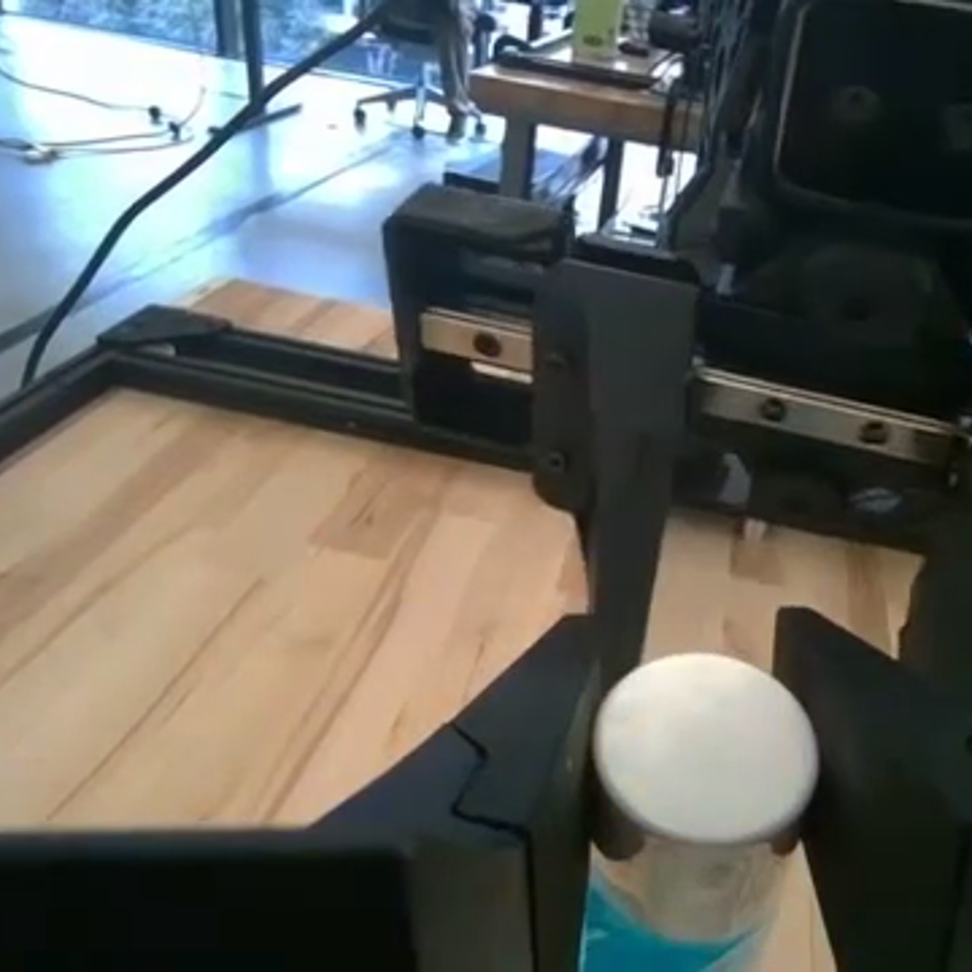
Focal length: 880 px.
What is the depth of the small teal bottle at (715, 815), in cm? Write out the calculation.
Actual size ≈ 1.8 cm
Endpoints: (603, 809), (797, 821)
Size in pixels = √((797 − 603)² + (821 − 809)²) = 194 px
Depth = focal length × actual size ÷ size in pixels = 880 × 1.8 ÷ 194 = 8.2 cm
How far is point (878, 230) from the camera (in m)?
0.161
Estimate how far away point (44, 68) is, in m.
4.177
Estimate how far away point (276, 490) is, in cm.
49.3
